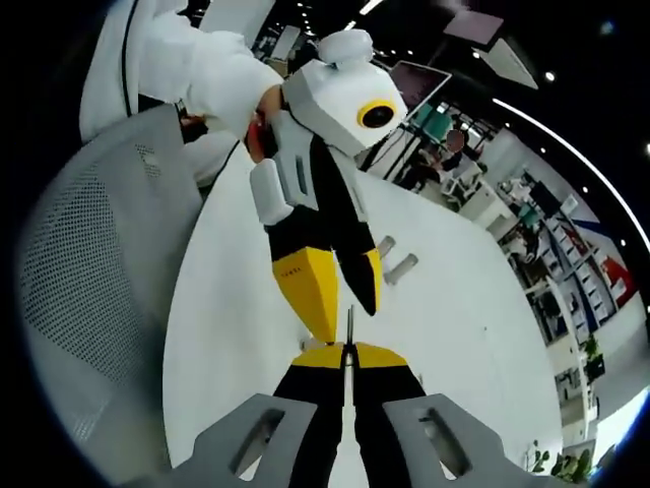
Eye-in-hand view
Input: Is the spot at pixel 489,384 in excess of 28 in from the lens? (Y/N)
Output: N
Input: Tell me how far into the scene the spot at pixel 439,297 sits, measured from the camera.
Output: 387 mm
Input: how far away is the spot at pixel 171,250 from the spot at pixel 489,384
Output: 591 mm
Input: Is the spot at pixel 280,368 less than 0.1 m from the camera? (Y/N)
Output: N
